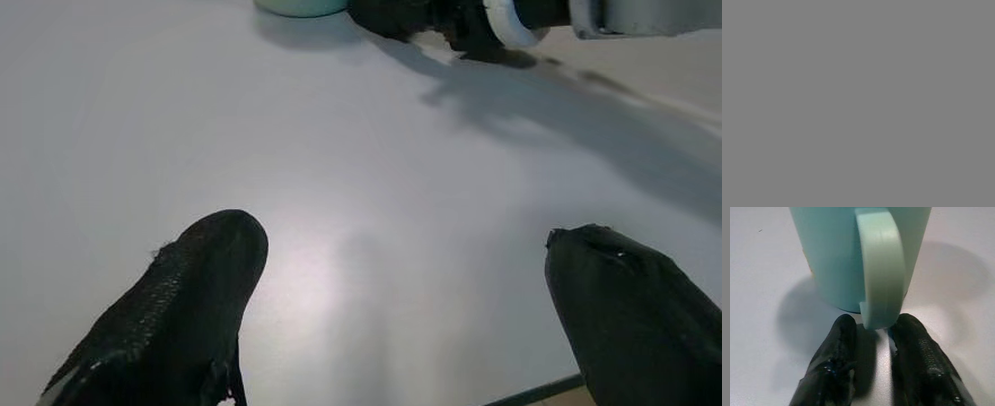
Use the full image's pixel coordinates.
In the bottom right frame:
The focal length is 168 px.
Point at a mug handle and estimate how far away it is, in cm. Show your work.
Pixel: (879, 269)
Endpoints: (863, 269), (904, 268)
Apparent size = √((904 - 863)² + (269 - 268)²) = 41 px
Real size ≈ 1.3 cm
Depth = focal length · real size / apparent size = 168 · 1.3 / 41 = 5.3 cm
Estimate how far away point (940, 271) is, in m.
0.136
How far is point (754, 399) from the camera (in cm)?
8.8
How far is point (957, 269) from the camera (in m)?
0.138
